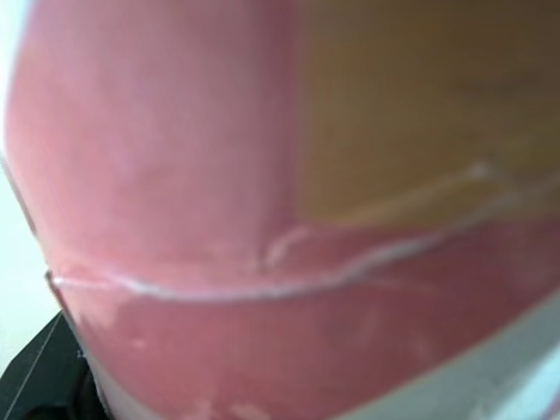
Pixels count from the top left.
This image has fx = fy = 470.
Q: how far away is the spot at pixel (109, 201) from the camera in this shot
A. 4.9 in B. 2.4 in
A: B
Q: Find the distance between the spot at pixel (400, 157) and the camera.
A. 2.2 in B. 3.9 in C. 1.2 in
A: A
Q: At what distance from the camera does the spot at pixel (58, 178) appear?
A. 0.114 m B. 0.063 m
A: B
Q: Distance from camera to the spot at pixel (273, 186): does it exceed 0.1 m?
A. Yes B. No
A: B
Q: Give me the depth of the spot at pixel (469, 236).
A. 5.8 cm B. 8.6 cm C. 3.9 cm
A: A
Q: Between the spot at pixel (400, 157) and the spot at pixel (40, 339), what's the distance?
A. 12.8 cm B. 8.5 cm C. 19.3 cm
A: B
